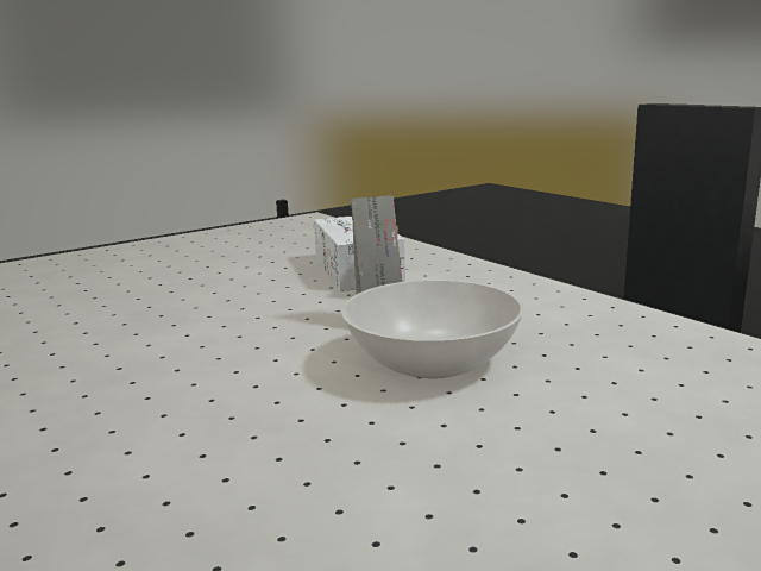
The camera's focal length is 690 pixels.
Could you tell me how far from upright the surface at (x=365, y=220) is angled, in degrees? 16 degrees
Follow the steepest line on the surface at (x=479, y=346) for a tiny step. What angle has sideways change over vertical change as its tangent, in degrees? 24 degrees
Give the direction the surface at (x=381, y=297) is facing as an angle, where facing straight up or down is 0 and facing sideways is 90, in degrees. 68 degrees
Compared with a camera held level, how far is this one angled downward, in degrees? 18 degrees
